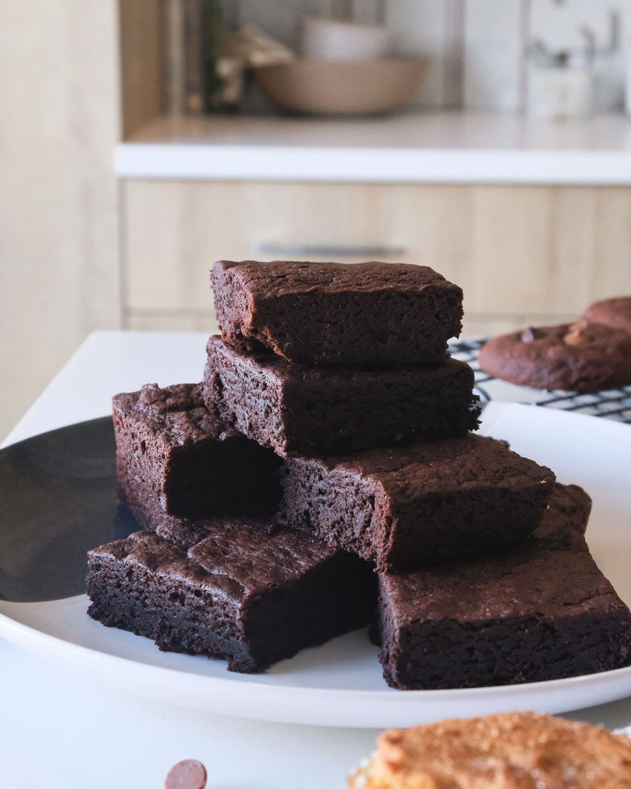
Input: What's the end-to-end length of the cabinet drawer handle at pixel (327, 249)?
Output: 0.19 m
Input: the depth at the cabinet drawer handle at pixel (327, 249)?
Output: 2.00 m
